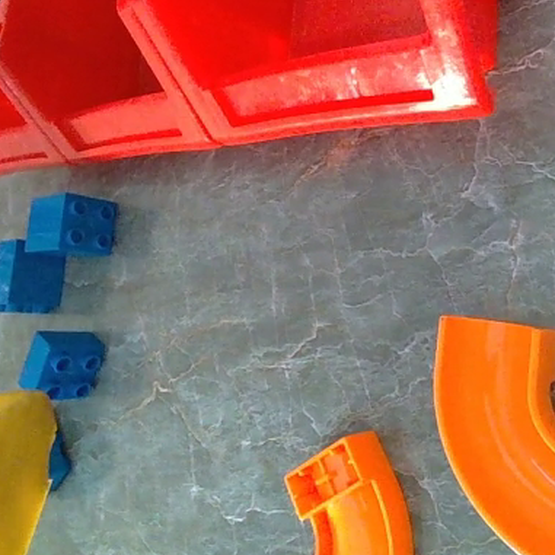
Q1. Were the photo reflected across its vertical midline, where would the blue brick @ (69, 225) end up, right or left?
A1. Right

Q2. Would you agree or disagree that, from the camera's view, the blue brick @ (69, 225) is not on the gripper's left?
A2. Disagree

